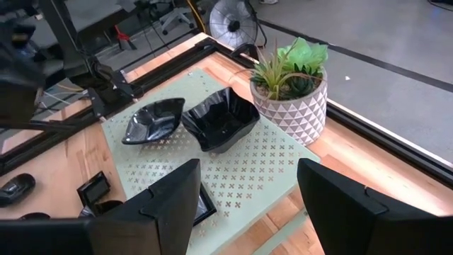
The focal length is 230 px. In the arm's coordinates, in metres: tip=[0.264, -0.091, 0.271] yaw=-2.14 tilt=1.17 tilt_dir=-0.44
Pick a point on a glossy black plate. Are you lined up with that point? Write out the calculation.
Glossy black plate: at (219, 121)
Going straight down, the gripper lands: below the image
Gap right in the image: about -0.064 m
Gap up in the image: about 0.175 m
Image right, in the arm's axes = (cos(yaw), sin(yaw)) = (cos(-2.14), sin(-2.14)) = (-0.539, -0.842)
Image up, in the arm's axes = (-sin(yaw), cos(yaw)) = (0.842, -0.539)
Move = gap right * image right + gap up * image up = -0.064 * (-0.539, -0.842) + 0.175 * (0.842, -0.539) = (0.182, -0.040) m
Target = tip + move = (0.264, -0.091) + (0.182, -0.040) = (0.446, -0.131) m
Distance to move = sqrt(0.182^2 + (-0.040)^2) = 0.186 m
Lined up (within 0.02 m)? 0.186 >= 0.02, so no
